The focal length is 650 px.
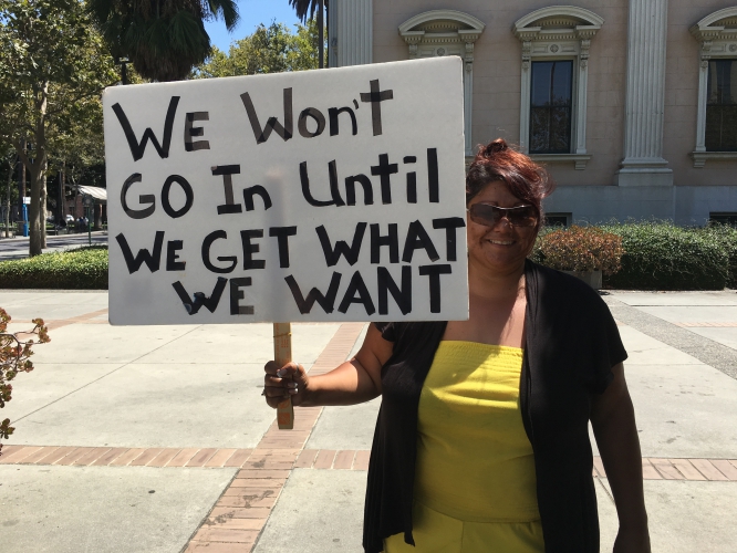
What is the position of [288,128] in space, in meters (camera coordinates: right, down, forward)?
(-0.24, -0.44, 1.91)

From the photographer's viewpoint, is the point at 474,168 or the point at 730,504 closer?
the point at 474,168

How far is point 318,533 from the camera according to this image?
3.28m

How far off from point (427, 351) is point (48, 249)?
3079 centimetres

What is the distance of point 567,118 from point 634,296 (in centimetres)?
682

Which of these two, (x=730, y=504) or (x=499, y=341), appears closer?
(x=499, y=341)

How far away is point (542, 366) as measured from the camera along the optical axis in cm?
170

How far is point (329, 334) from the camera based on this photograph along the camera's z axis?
8.20 metres

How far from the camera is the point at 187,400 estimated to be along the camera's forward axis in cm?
543

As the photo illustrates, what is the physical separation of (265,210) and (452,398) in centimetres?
77

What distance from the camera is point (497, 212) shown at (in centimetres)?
181

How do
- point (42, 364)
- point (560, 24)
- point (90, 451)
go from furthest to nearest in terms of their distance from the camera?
point (560, 24) > point (42, 364) > point (90, 451)

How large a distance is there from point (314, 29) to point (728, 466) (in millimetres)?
34622

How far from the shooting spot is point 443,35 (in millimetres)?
16109

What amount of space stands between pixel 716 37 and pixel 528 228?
1682 cm

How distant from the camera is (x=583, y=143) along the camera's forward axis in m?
16.3

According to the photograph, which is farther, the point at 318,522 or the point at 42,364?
the point at 42,364

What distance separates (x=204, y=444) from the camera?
4457 mm

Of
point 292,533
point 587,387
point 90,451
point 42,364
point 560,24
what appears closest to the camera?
point 587,387

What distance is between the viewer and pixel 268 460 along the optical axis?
13.6 ft

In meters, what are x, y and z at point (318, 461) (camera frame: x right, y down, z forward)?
(-0.32, 1.18, 4.13)

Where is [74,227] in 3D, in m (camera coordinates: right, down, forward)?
(-24.84, -4.16, 54.91)

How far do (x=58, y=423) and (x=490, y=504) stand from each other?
165 inches
